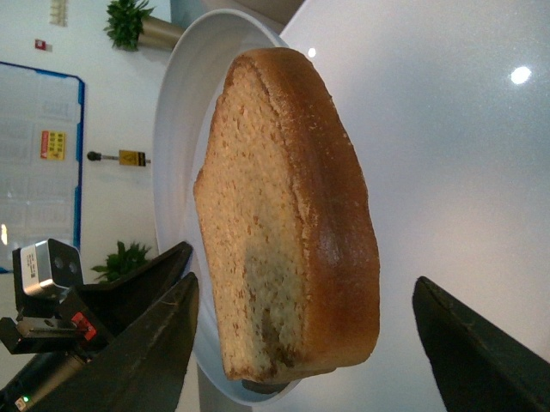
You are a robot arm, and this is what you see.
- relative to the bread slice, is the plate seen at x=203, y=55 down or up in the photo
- up
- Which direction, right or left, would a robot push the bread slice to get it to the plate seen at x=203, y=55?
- left
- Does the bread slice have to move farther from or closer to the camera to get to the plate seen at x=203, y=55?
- farther
